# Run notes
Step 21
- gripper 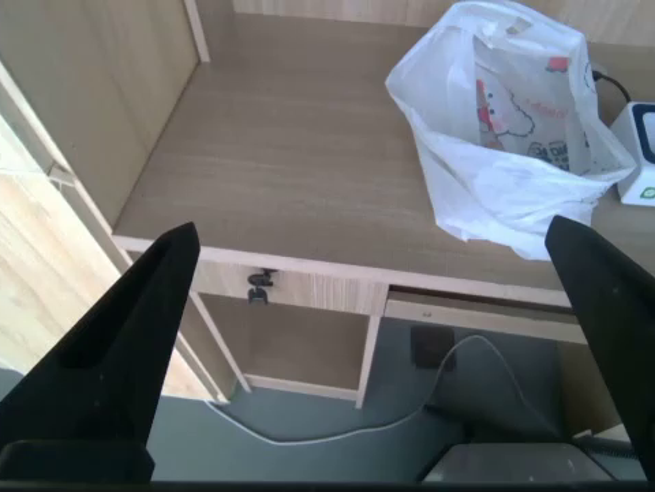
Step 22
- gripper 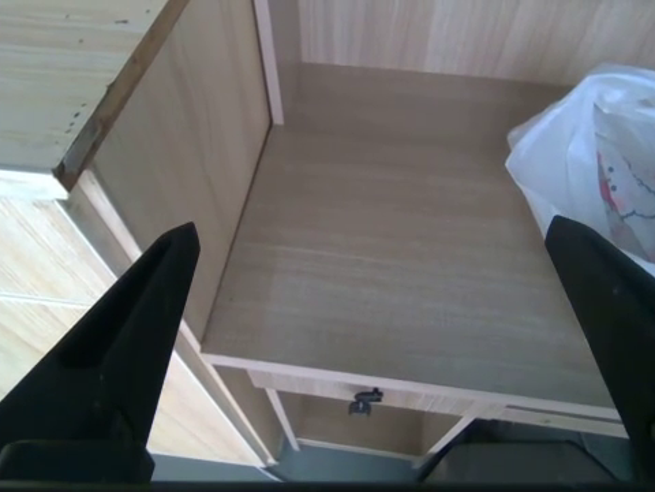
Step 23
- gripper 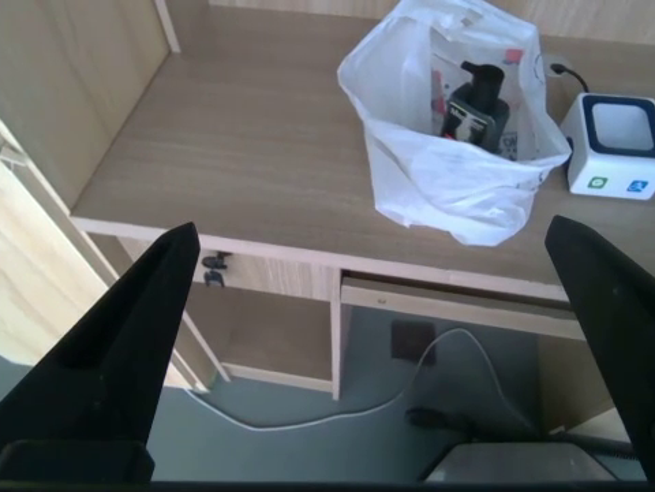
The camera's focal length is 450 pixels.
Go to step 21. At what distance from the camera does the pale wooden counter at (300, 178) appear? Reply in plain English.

The camera is separated from the pale wooden counter at (300, 178) by 547mm.

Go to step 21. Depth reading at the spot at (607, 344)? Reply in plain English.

The estimated depth of the spot at (607, 344) from the camera is 101mm.

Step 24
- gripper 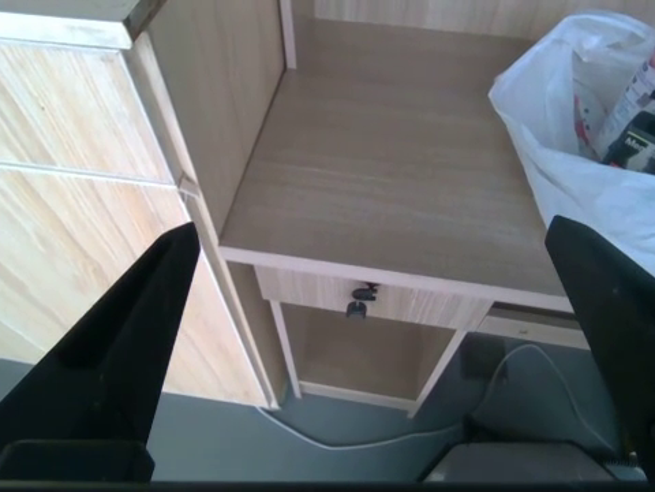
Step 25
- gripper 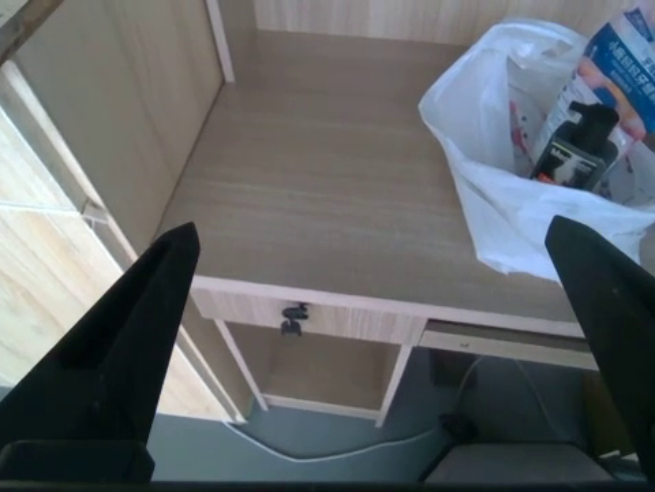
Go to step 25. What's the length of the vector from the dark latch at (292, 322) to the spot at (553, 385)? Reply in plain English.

Measured in 3D, the distance from the dark latch at (292, 322) to the spot at (553, 385) is 855mm.

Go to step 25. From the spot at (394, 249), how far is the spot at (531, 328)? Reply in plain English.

Measured in 3D, the distance from the spot at (394, 249) to the spot at (531, 328) is 161mm.

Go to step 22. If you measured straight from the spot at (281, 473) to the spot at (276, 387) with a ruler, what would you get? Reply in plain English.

As the crow flies, the spot at (281, 473) to the spot at (276, 387) is 581mm.

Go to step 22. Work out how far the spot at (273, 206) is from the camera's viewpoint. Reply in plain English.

The z-distance from the camera to the spot at (273, 206) is 525mm.

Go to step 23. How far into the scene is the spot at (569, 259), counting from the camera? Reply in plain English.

The spot at (569, 259) has a depth from the camera of 117mm.

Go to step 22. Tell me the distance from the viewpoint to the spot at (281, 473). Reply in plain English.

Looking through the camera, the spot at (281, 473) is about 1001mm away.

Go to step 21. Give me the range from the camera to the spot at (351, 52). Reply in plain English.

Seen from the camera, the spot at (351, 52) lies at a depth of 696mm.

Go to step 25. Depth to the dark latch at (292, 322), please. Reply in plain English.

The depth at the dark latch at (292, 322) is 517mm.

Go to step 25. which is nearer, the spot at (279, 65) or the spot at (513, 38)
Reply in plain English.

Of the spot at (279, 65) and the spot at (513, 38), the one in front from the camera's view is the spot at (513, 38).

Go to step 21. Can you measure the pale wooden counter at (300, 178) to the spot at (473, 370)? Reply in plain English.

The straight-line distance between the pale wooden counter at (300, 178) and the spot at (473, 370) is 789mm.

